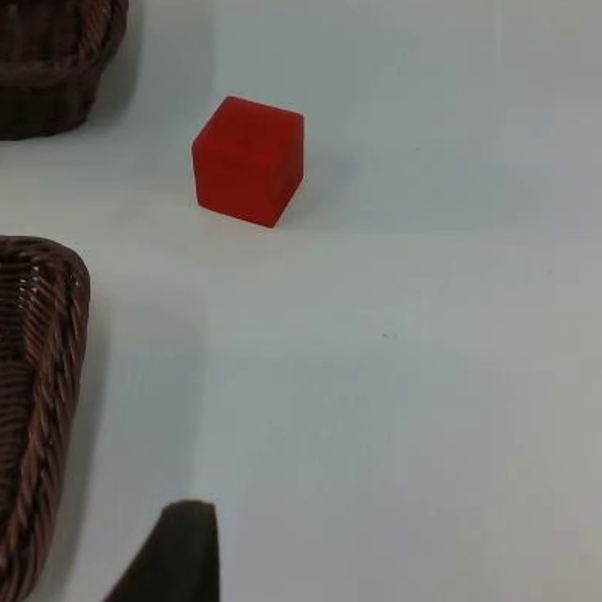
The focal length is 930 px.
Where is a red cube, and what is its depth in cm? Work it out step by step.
Pixel: (248, 150)
Edges: (233, 216), (262, 105)
Span in pixels = √((262 − 233)² + (216 − 105)²) = 115 px
Actual span ≈ 6.5 cm
Depth = focal length × actual span ÷ span in pixels = 930 × 6.5 ÷ 115 = 52.6 cm
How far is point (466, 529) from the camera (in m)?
0.413
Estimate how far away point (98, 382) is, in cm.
47.4
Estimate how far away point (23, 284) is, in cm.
45.3
